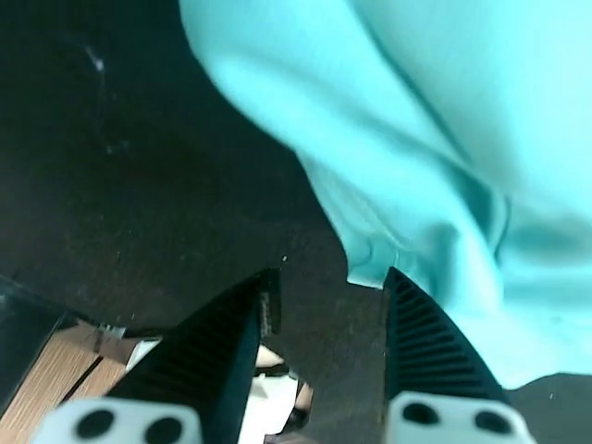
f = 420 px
Is pixel (436, 379) nearer the camera than the rumpled teal shirt at pixel (443, 139), or is it the reverse?
Pixel (436, 379).
How much extra depth does pixel (145, 266) have over pixel (27, 143)?
Pixel (145, 266) is farther by 4 cm.
Tell me how far into the scene pixel (368, 211) sits, measured from the camera.
About 14 cm.
depth check: pixel (411, 166) vs pixel (539, 354), which is farther
Pixel (539, 354), by depth.
How far is pixel (436, 379) away from pixel (402, 91)?
Estimated: 7 cm.
